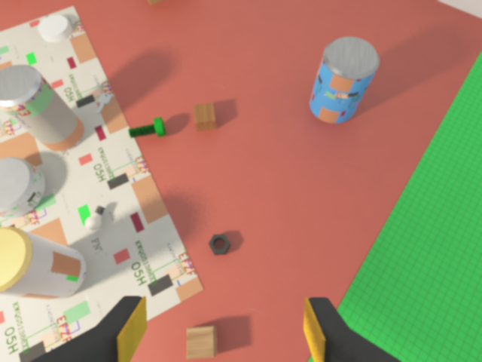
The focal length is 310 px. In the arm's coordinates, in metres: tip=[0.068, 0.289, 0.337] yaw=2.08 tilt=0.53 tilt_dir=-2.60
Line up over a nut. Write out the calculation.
Nut: pixel (219, 237)
Where the gripper would land: (240, 314)
Error right in the picture: about -0.028 m
Error up in the picture: about 0.095 m
Picture right, in the arm's axes = (cos(yaw), sin(yaw)) = (cos(2.08), sin(2.08)) = (-0.487, 0.873)
Picture up, in the arm's axes = (-sin(yaw), cos(yaw)) = (-0.873, -0.487)
Move = error right * picture right + error up * picture up = -0.028 * (-0.487, 0.873) + 0.095 * (-0.873, -0.487) = (-0.069, -0.071) m
Target = tip + move = (0.068, 0.289) + (-0.069, -0.071) = (-0.001, 0.218) m
Length of the move = sqrt((-0.069)^2 + (-0.071)^2) = 0.099 m
Lined up already (within 0.02 m)? 0.099 >= 0.02, so no
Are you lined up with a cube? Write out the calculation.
Cube: pixel (201, 342)
Where the gripper would land: (240, 314)
Error right in the picture: about -0.043 m
Error up in the picture: about -0.030 m
Picture right, in the arm's axes = (cos(yaw), sin(yaw)) = (cos(2.08), sin(2.08)) = (-0.487, 0.873)
Picture up, in the arm's axes = (-sin(yaw), cos(yaw)) = (-0.873, -0.487)
Move = error right * picture right + error up * picture up = -0.043 * (-0.487, 0.873) + (-0.030) * (-0.873, -0.487) = (0.047, -0.023) m
Target = tip + move = (0.068, 0.289) + (0.047, -0.023) = (0.115, 0.266) m
Length of the move = sqrt(0.047^2 + (-0.023)^2) = 0.052 m
Lined up (within 0.02 m)? 0.052 >= 0.02, so no
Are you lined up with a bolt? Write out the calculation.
Bolt: pixel (149, 129)
Where the gripper would land: (240, 314)
Error right in the picture: about -0.140 m
Error up in the picture: about 0.260 m
Picture right, in the arm's axes = (cos(yaw), sin(yaw)) = (cos(2.08), sin(2.08)) = (-0.487, 0.873)
Picture up, in the arm's axes = (-sin(yaw), cos(yaw)) = (-0.873, -0.487)
Move = error right * picture right + error up * picture up = -0.140 * (-0.487, 0.873) + 0.260 * (-0.873, -0.487) = (-0.159, -0.249) m
Target = tip + move = (0.068, 0.289) + (-0.159, -0.249) = (-0.091, 0.040) m
Length of the move = sqrt((-0.159)^2 + (-0.249)^2) = 0.295 m
Lined up (within 0.02 m)? 0.295 >= 0.02, so no
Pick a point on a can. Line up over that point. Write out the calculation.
Can: pixel (38, 266)
Where the gripper would land: (240, 314)
Error right in the picture: about -0.203 m
Error up in the picture: about 0.044 m
Picture right, in the arm's axes = (cos(yaw), sin(yaw)) = (cos(2.08), sin(2.08)) = (-0.487, 0.873)
Picture up, in the arm's axes = (-sin(yaw), cos(yaw)) = (-0.873, -0.487)
Move = error right * picture right + error up * picture up = -0.203 * (-0.487, 0.873) + 0.044 * (-0.873, -0.487) = (0.060, -0.199) m
Target = tip + move = (0.068, 0.289) + (0.060, -0.199) = (0.128, 0.090) m
Length of the move = sqrt(0.060^2 + (-0.199)^2) = 0.208 m
Lined up already (within 0.02 m)? 0.208 >= 0.02, so no
